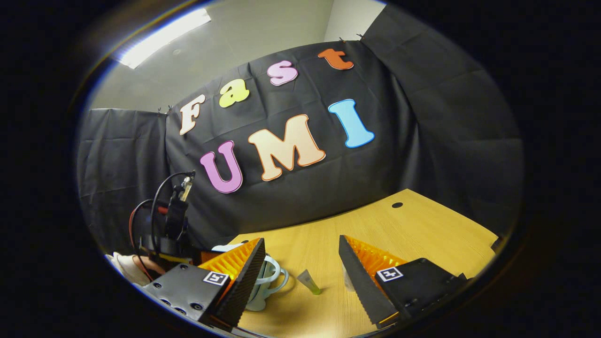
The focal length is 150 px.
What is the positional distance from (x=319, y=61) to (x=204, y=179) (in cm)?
118.3

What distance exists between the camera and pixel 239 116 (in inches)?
31.93

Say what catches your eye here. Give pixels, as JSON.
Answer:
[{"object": "tube", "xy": [310, 282]}, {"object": "suitcase", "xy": [263, 280]}]

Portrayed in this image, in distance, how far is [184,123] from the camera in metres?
0.856

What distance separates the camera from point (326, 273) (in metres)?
0.372

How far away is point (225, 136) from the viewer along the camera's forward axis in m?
0.822

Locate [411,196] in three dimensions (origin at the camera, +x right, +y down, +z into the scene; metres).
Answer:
(0.574, 0.128, 0.616)

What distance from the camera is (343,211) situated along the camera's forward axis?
783 mm

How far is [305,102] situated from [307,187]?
539 millimetres

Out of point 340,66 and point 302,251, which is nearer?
point 302,251

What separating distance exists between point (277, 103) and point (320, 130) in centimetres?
31.8

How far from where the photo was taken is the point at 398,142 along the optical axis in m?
0.701

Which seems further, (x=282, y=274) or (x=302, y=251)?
(x=302, y=251)

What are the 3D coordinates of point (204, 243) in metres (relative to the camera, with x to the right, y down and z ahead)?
(-0.764, 0.625, 0.907)

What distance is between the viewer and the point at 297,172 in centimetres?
78.5

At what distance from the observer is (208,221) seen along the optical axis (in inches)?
35.04

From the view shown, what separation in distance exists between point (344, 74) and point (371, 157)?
624 mm

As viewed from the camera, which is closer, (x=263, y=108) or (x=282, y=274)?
(x=282, y=274)
